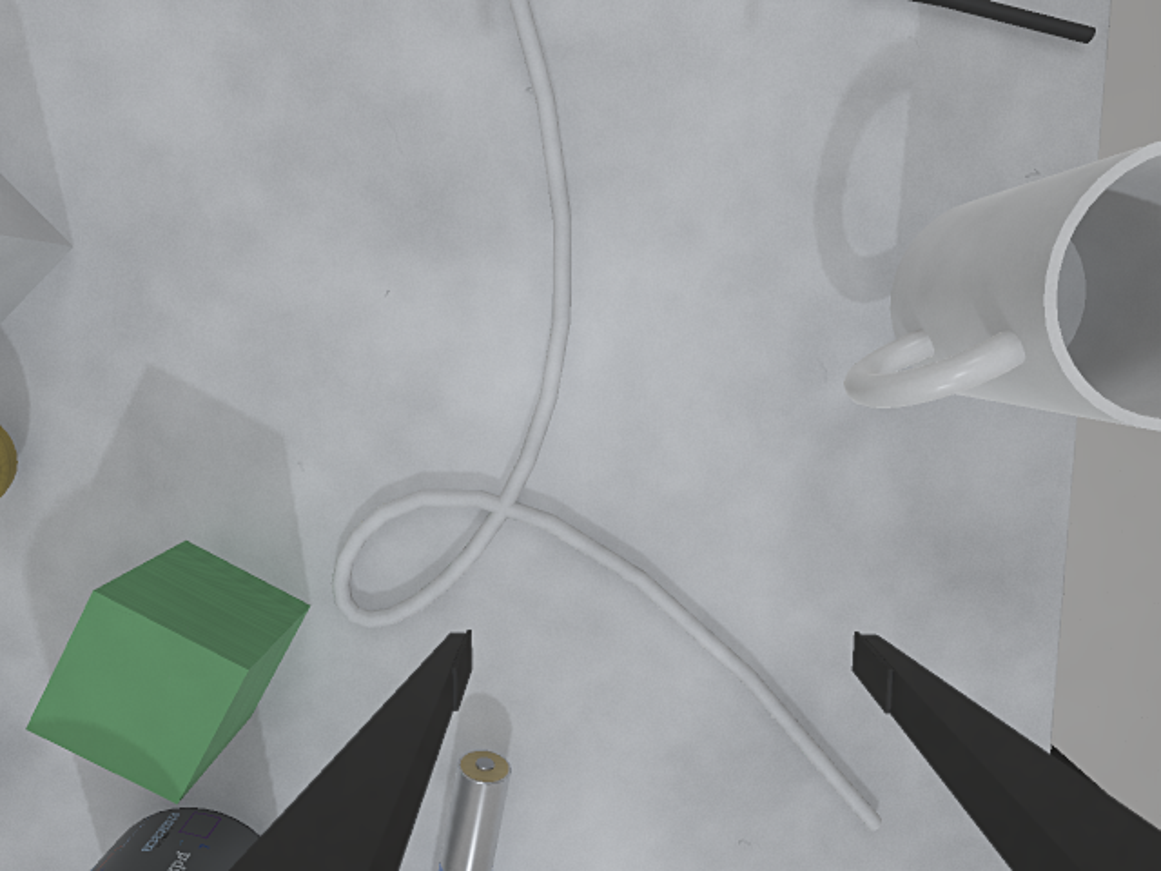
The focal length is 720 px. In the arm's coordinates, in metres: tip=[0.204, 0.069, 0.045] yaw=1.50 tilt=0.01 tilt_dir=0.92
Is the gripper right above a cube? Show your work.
Cube: pixel (167, 668)
Going straight down, the gripper lands at: (624, 502)
Offset right in the picture ≈ -0.147 m
Offset up in the picture ≈ -0.040 m
Picture right, in the arm's axes = (cos(yaw), sin(yaw)) = (cos(1.50), sin(1.50)) = (0.071, 0.997)
Picture up, in the arm's axes = (-sin(yaw), cos(yaw)) = (-0.997, 0.071)
Move = offset right * picture right + offset up * picture up = -0.147 * (0.071, 0.997) + (-0.040) * (-0.997, 0.071) = (0.029, -0.149) m
Target = tip + move = (0.204, 0.069) + (0.029, -0.149) = (0.233, -0.080) m
Distance to move = sqrt(0.029^2 + (-0.149)^2) = 0.152 m
Lined up (within 0.02 m)? 0.152 >= 0.02, so no
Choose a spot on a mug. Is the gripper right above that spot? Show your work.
Mug: pixel (1013, 300)
Going straight down, the gripper lands at: (624, 502)
Offset right in the picture ≈ 0.096 m
Offset up in the picture ≈ 0.073 m
Picture right, in the arm's axes = (cos(yaw), sin(yaw)) = (cos(1.50), sin(1.50)) = (0.071, 0.997)
Picture up, in the arm's axes = (-sin(yaw), cos(yaw)) = (-0.997, 0.071)
Move = offset right * picture right + offset up * picture up = 0.096 * (0.071, 0.997) + 0.073 * (-0.997, 0.071) = (-0.066, 0.101) m
Target = tip + move = (0.204, 0.069) + (-0.066, 0.101) = (0.138, 0.170) m
Distance to move = sqrt((-0.066)^2 + 0.101^2) = 0.121 m
Lined up (within 0.02 m)? 0.121 >= 0.02, so no
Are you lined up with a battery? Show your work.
Battery: pixel (476, 812)
Going straight down, the gripper lands at: (624, 502)
Offset right in the picture ≈ -0.056 m
Offset up in the picture ≈ -0.114 m
Picture right, in the arm's axes = (cos(yaw), sin(yaw)) = (cos(1.50), sin(1.50)) = (0.071, 0.997)
Picture up, in the arm's axes = (-sin(yaw), cos(yaw)) = (-0.997, 0.071)
Move = offset right * picture right + offset up * picture up = -0.056 * (0.071, 0.997) + (-0.114) * (-0.997, 0.071) = (0.110, -0.064) m
Target = tip + move = (0.204, 0.069) + (0.110, -0.064) = (0.314, 0.005) m
Distance to move = sqrt(0.110^2 + (-0.064)^2) = 0.127 m
Lined up (within 0.02 m)? 0.127 >= 0.02, so no
